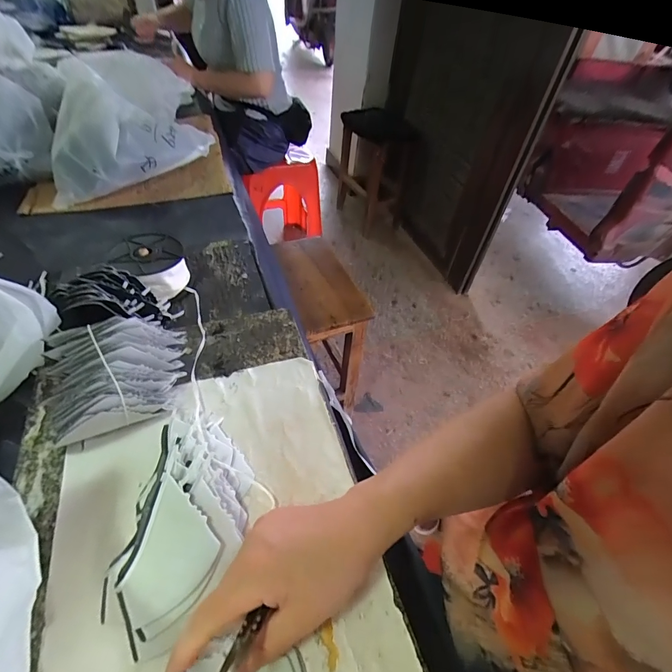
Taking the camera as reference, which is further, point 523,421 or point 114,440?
point 114,440

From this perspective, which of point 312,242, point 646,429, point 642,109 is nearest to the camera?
point 646,429

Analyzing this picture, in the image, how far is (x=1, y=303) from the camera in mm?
345

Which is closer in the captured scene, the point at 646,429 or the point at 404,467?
the point at 646,429

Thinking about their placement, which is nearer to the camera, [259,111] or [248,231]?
[248,231]

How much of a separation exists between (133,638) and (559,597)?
1.006 ft

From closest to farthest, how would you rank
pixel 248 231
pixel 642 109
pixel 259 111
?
pixel 248 231 < pixel 259 111 < pixel 642 109

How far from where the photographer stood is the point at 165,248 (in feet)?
1.646

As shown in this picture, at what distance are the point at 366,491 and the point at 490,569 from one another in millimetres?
178

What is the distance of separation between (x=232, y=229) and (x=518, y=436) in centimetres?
57.8

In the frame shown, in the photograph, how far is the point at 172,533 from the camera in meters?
0.283

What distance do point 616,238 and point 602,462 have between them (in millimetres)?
1532

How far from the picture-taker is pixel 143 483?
0.346 m

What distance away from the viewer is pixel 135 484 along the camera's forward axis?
0.346m

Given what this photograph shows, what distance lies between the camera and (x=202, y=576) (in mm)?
279

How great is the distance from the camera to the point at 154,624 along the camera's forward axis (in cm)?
26.6

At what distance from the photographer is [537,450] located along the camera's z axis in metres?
0.321

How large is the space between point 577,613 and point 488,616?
0.106m

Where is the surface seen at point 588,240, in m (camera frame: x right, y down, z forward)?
(0.979, -0.371, 1.448)

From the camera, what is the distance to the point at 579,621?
0.254 m

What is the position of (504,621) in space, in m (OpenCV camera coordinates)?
(0.147, 0.248, 0.325)

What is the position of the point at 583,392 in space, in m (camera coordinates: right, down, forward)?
(0.183, 0.042, 0.276)

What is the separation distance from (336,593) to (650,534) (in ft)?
0.617
